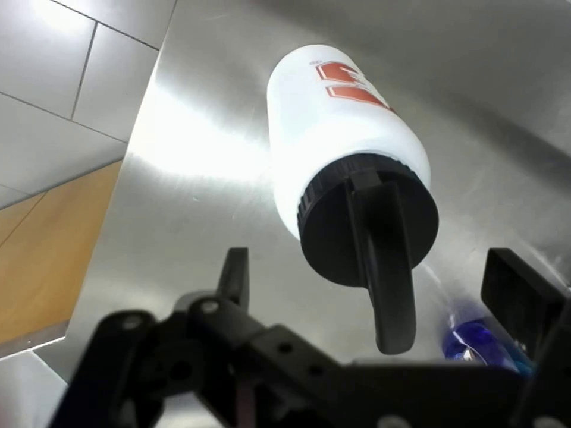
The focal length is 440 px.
Measured from the camera, the closer of the lid at pixel (368, 228) and pixel (24, 342) is the lid at pixel (368, 228).
Measured from the camera, the closer of pixel (319, 364) and pixel (257, 63) is pixel (319, 364).
Measured from the camera, the closer of pixel (444, 372) and pixel (460, 155) is pixel (444, 372).
Measured from the camera, the closer of pixel (446, 190) and pixel (259, 366) is pixel (259, 366).
The direct distance between the lid at pixel (368, 228) and pixel (319, 364) works out to 4 in.
